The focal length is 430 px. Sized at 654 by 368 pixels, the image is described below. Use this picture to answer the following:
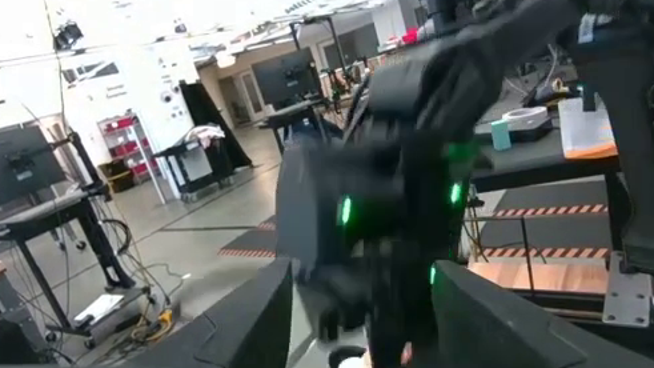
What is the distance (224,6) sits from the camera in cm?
515.9

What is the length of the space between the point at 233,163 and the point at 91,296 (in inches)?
109.14

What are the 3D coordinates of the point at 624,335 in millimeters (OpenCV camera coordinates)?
(380, 194, 540)

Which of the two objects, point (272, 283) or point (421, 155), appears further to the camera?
point (421, 155)

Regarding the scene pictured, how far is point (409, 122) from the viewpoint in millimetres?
273

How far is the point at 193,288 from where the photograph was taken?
3240 mm

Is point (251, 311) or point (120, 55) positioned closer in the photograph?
point (251, 311)

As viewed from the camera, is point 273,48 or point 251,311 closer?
point 251,311

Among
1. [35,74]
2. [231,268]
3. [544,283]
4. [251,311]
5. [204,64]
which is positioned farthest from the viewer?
[204,64]

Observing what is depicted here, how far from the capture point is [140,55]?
5154 millimetres

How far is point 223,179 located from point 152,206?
109.1cm

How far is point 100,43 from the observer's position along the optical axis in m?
4.98

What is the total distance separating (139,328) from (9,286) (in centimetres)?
80.8

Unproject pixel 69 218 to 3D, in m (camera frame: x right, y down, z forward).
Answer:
(-1.753, 0.232, 2.902)

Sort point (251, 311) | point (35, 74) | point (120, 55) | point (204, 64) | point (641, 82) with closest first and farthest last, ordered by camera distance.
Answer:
point (251, 311) < point (641, 82) < point (35, 74) < point (120, 55) < point (204, 64)

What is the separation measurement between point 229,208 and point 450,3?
4.38 meters

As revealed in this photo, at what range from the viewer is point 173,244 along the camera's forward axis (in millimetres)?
4341

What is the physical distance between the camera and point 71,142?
2832mm

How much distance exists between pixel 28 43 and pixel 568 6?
5.41 m

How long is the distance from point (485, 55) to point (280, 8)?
17.195 ft

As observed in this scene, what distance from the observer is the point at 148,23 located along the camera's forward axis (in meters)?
5.10

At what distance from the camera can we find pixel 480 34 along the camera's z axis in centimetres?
28.4

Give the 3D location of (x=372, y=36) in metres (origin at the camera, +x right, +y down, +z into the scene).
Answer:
(0.525, -1.709, 5.095)
